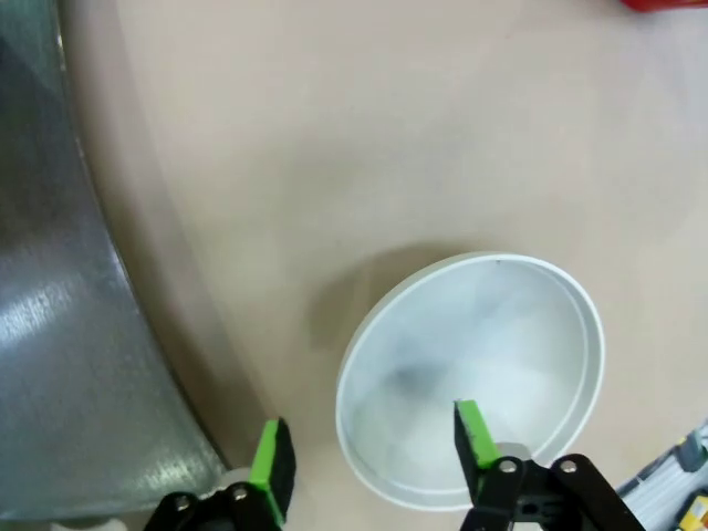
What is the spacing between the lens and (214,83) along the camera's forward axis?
0.458 feet

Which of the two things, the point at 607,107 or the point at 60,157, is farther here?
the point at 607,107

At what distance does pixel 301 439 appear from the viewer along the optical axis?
0.182m

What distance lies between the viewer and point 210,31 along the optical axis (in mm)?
133

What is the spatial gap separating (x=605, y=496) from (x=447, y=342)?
0.090m

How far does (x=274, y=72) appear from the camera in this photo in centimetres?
14.3

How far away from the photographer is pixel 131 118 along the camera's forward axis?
136mm

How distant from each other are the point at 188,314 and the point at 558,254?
178mm

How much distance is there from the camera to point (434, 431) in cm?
15.8

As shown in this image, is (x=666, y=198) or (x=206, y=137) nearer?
(x=206, y=137)

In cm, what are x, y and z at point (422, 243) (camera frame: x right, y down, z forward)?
(3.3, -1.3, 17.0)

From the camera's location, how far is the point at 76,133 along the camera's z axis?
0.419ft

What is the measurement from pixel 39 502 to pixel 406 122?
0.298 metres

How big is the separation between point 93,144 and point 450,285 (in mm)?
155

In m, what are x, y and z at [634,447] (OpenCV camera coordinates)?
(0.239, 0.143, 0.248)

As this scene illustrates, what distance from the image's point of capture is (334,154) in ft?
0.511

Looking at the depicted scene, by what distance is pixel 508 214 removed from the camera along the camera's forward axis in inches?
6.88

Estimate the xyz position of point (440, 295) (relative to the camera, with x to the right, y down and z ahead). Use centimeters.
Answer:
(3.8, 0.9, 15.5)

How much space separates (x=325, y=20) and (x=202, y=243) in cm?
10.4

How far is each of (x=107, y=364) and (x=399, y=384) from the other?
128mm
